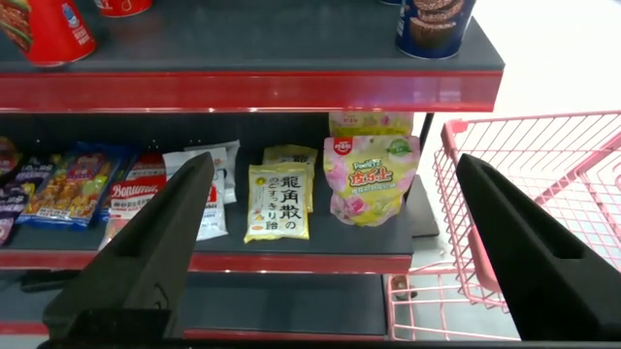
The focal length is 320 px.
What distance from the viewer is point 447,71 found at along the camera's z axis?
0.968ft

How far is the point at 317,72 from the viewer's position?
302mm

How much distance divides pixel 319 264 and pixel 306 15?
461 mm

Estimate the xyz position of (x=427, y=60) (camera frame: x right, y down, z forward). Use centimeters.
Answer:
(11.3, -11.0, 30.1)

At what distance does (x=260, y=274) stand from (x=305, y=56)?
0.885 metres

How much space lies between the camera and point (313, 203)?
2.389 ft

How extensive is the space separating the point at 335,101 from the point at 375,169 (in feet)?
0.961

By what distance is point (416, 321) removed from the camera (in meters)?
1.066

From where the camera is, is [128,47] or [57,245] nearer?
[128,47]

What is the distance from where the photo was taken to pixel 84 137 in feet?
2.687

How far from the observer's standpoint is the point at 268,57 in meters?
0.310

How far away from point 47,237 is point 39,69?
51.8 cm

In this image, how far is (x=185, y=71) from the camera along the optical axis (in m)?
0.308

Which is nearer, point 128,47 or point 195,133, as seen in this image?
point 128,47

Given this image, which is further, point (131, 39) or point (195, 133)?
point (195, 133)

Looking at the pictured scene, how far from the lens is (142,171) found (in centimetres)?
75.2

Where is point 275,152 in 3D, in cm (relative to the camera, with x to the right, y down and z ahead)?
(-8.2, -5.7, 78.3)

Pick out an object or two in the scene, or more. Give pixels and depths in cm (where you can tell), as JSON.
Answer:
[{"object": "red crisp tube", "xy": [44, 29], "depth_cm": 29.0}, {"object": "pink wire cart", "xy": [569, 178]}]
